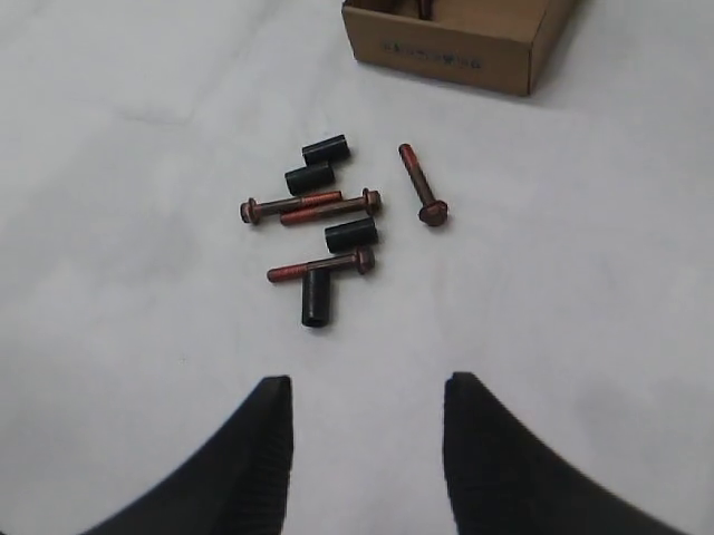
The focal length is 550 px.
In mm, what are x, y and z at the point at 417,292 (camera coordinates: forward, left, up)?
(346, -33, -30)

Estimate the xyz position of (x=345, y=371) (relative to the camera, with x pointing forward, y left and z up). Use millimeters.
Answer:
(331, 12, -76)

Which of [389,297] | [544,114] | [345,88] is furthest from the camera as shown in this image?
[345,88]

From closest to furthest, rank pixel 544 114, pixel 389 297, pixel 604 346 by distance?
pixel 604 346 → pixel 389 297 → pixel 544 114

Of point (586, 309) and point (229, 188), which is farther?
point (229, 188)

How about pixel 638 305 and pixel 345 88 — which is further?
pixel 345 88

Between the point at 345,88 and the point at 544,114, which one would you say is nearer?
the point at 544,114

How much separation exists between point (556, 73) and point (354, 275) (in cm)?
21.0

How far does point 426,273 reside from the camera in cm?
35.0

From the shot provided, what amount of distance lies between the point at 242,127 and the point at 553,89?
0.24 meters

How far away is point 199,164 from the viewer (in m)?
0.43

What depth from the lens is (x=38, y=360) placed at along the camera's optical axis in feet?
1.24

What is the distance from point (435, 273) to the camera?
349mm

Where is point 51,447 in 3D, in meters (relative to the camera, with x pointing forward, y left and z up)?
(0.346, 0.195, -0.126)

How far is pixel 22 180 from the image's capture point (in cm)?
46.3

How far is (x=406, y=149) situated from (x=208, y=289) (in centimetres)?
16.8

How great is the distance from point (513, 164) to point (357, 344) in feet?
0.53

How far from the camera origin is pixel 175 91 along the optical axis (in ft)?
1.56

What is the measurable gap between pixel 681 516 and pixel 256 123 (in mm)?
373

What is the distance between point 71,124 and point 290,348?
0.30m

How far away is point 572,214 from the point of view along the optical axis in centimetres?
34.9

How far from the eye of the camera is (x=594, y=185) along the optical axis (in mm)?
355

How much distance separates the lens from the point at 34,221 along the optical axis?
439mm
